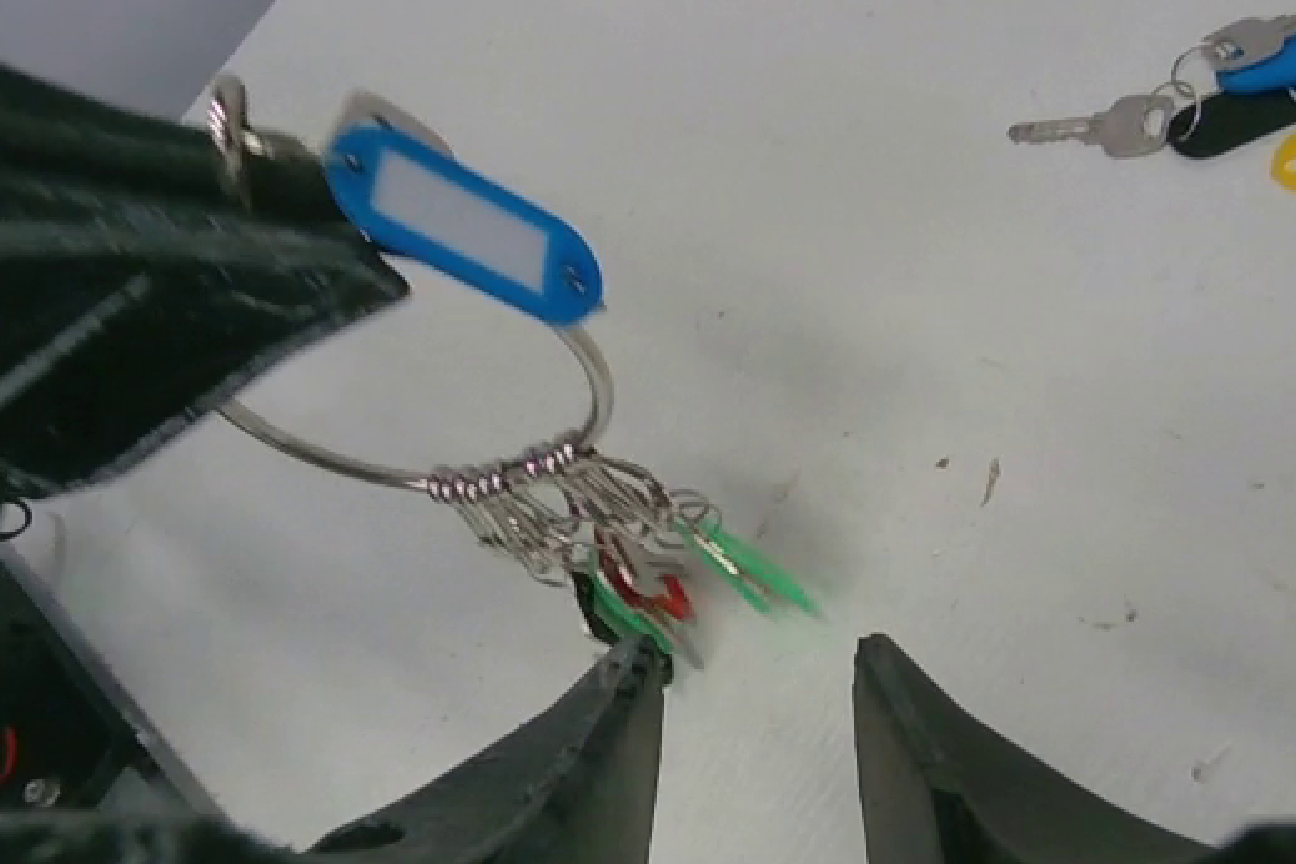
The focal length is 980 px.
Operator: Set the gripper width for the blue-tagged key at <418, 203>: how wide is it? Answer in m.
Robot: around 0.016 meters
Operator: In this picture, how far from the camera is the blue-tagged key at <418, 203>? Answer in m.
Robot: around 0.151 meters
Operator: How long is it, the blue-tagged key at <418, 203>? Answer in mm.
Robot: around 46 millimeters
